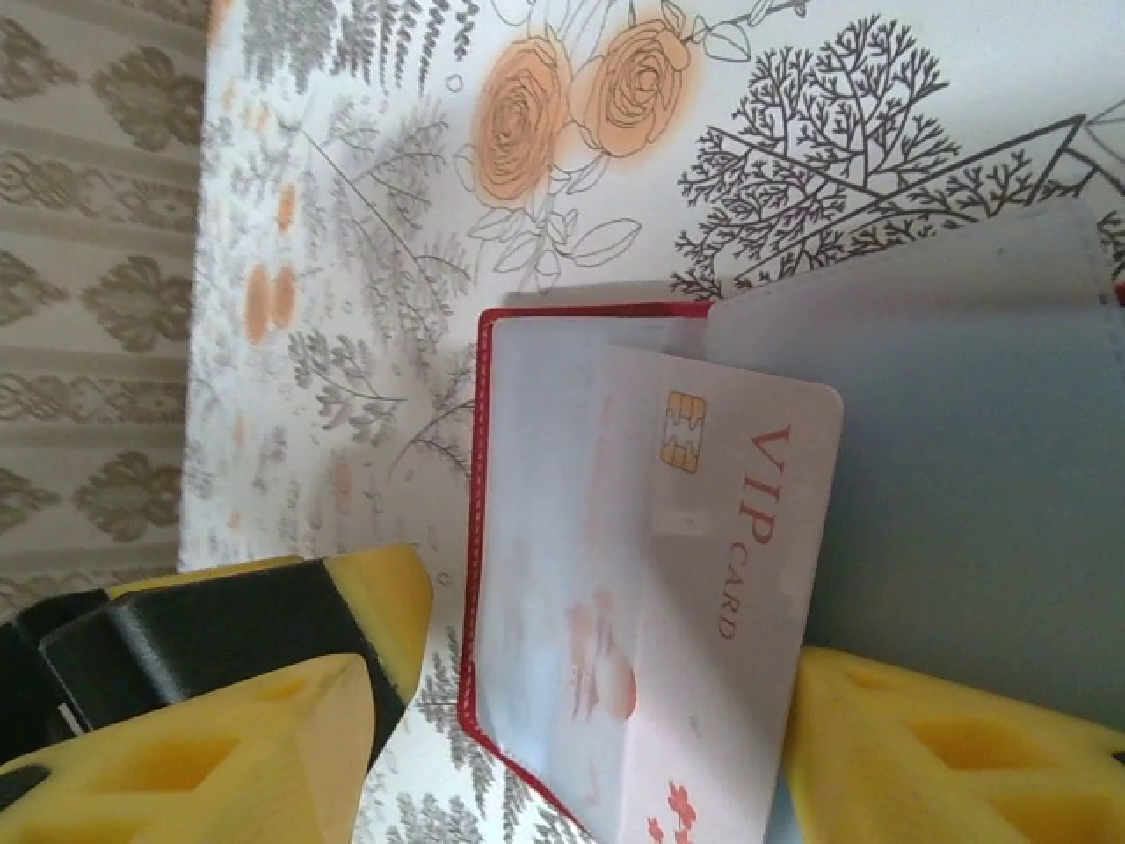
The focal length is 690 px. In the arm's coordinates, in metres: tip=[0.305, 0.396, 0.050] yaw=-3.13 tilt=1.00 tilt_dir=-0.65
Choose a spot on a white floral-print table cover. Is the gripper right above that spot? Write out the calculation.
White floral-print table cover: pixel (419, 162)
Going straight down, the gripper lands at: (657, 663)
Offset right in the image ≈ -0.105 m
Offset up in the image ≈ 0.125 m
Image right, in the arm's axes = (cos(yaw), sin(yaw)) = (cos(-3.13), sin(-3.13)) = (-1.000, -0.012)
Image up, in the arm's axes = (-sin(yaw), cos(yaw)) = (0.012, -1.000)
Move = offset right · image right + offset up · image up = -0.105 · (-1.000, -0.012) + 0.125 · (0.012, -1.000) = (0.106, -0.124) m
Goal = tip + move = (0.305, 0.396) + (0.106, -0.124) = (0.411, 0.272) m
Length of the move = √(0.106² + (-0.124)²) = 0.163 m
Lined up (within 0.02 m)? 0.163 ≥ 0.02, so no
